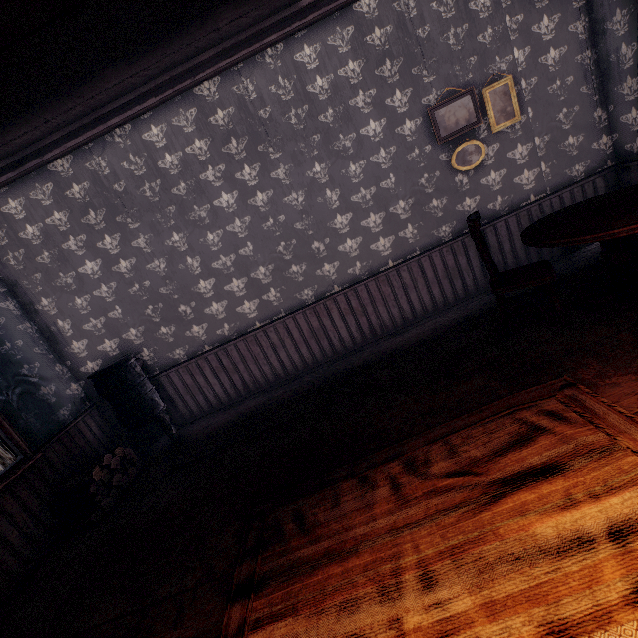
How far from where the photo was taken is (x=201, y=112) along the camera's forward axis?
375 cm

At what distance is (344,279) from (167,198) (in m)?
2.46

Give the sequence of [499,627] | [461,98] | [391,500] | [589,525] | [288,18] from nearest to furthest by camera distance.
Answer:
[499,627] < [589,525] < [391,500] < [288,18] < [461,98]

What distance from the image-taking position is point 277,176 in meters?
3.97

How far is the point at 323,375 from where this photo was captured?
13.9ft

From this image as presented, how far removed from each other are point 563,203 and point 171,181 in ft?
16.4

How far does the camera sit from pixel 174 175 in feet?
12.9

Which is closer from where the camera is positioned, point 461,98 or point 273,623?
point 273,623

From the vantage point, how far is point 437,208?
13.6ft

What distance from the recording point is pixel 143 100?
365cm

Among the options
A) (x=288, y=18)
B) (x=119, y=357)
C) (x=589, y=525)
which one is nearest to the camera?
(x=589, y=525)

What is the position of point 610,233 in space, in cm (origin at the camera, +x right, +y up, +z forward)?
(220, 64, 240)

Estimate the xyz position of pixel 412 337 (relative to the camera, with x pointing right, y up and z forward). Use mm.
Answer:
(1202, -238, 4113)

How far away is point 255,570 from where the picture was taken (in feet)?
6.56

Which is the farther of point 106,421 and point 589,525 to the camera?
point 106,421

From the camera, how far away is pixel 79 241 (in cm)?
407

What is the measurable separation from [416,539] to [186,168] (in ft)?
14.1

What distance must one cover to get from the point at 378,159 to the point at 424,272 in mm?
1555

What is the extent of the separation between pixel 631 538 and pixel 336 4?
4.96m

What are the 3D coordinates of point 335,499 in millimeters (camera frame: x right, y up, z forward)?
(115, -1263, 2227)

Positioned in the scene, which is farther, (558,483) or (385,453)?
(385,453)

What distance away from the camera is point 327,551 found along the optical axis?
190 centimetres

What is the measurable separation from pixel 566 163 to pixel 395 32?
2.66m
